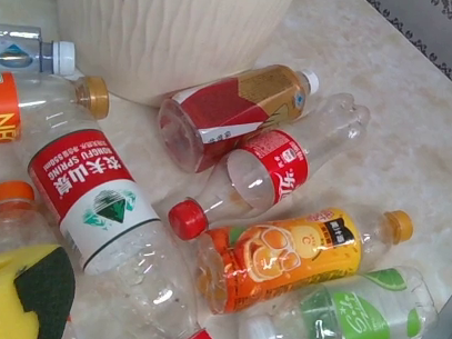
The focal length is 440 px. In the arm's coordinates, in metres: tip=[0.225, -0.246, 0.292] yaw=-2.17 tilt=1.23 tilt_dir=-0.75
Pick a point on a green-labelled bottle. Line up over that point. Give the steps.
Green-labelled bottle: at (348, 323)
Where the gripper would land: below the picture
Gap right in the picture ≈ 0.137 m
Gap up in the picture ≈ 0.063 m
Picture right, in the arm's axes = (cos(yaw), sin(yaw)) = (cos(-2.17), sin(-2.17)) = (-0.564, -0.826)
Picture up, in the arm's axes = (-sin(yaw), cos(yaw)) = (0.826, -0.564)
Move = gap right × picture right + gap up × picture up = 0.137 × (-0.564, -0.826) + 0.063 × (0.826, -0.564) = (-0.025, -0.149) m
New position = tip + move = (0.225, -0.246) + (-0.025, -0.149) = (0.200, -0.395) m
Length of the move = √((-0.025)² + (-0.149)²) = 0.151 m
Lined up before moving (within 0.02 m)? 0.151 ≥ 0.02, so no
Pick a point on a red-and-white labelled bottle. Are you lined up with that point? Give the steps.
Red-and-white labelled bottle: at (92, 201)
Where the gripper would land: below the picture
Gap right in the picture ≈ -0.060 m
Gap up in the picture ≈ 0.120 m
Picture right, in the arm's axes = (cos(yaw), sin(yaw)) = (cos(-2.17), sin(-2.17)) = (-0.564, -0.826)
Picture up, in the arm's axes = (-sin(yaw), cos(yaw)) = (0.826, -0.564)
Move = gap right × picture right + gap up × picture up = -0.060 × (-0.564, -0.826) + 0.120 × (0.826, -0.564) = (0.133, -0.018) m
New position = tip + move = (0.225, -0.246) + (0.133, -0.018) = (0.358, -0.264) m
Length of the move = √(0.133² + (-0.018)²) = 0.134 m
Lined up (within 0.02 m)? 0.134 ≥ 0.02, so no
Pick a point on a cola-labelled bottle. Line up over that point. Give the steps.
Cola-labelled bottle: at (270, 173)
Where the gripper would land: below the picture
Gap right in the picture ≈ 0.070 m
Gap up in the picture ≈ 0.177 m
Picture right, in the arm's axes = (cos(yaw), sin(yaw)) = (cos(-2.17), sin(-2.17)) = (-0.564, -0.826)
Picture up, in the arm's axes = (-sin(yaw), cos(yaw)) = (0.826, -0.564)
Move = gap right × picture right + gap up × picture up = 0.070 × (-0.564, -0.826) + 0.177 × (0.826, -0.564) = (0.107, -0.158) m
New position = tip + move = (0.225, -0.246) + (0.107, -0.158) = (0.332, -0.404) m
Length of the move = √(0.107² + (-0.158)²) = 0.191 m
Lined up before moving (within 0.02 m)? 0.191 ≥ 0.02, so no
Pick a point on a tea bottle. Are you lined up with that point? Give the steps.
Tea bottle: at (231, 112)
Where the gripper would land: below the picture
Gap right in the picture ≈ 0.029 m
Gap up in the picture ≈ 0.228 m
Picture right, in the arm's axes = (cos(yaw), sin(yaw)) = (cos(-2.17), sin(-2.17)) = (-0.564, -0.826)
Picture up, in the arm's axes = (-sin(yaw), cos(yaw)) = (0.826, -0.564)
Move = gap right × picture right + gap up × picture up = 0.029 × (-0.564, -0.826) + 0.228 × (0.826, -0.564) = (0.172, -0.153) m
New position = tip + move = (0.225, -0.246) + (0.172, -0.153) = (0.397, -0.399) m
Length of the move = √(0.172² + (-0.153)²) = 0.230 m
Lined up (within 0.02 m)? 0.230 ≥ 0.02, so no
